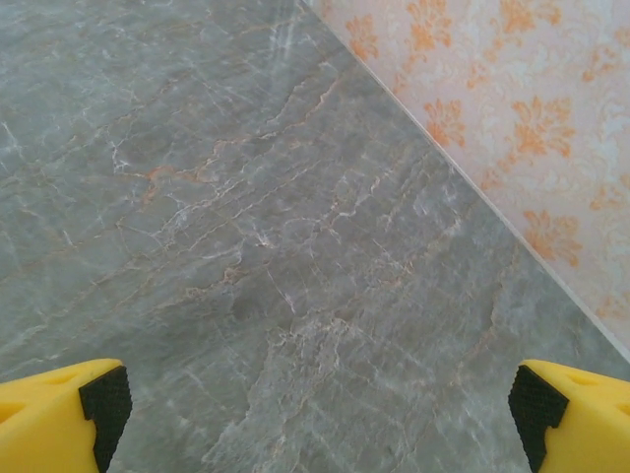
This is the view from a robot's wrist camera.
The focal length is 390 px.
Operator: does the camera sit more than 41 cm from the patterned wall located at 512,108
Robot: No
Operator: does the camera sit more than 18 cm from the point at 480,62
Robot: Yes
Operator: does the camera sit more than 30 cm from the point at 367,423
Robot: No
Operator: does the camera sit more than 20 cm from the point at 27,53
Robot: Yes
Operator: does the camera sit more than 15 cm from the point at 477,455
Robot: Yes
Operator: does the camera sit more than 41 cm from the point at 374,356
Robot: No
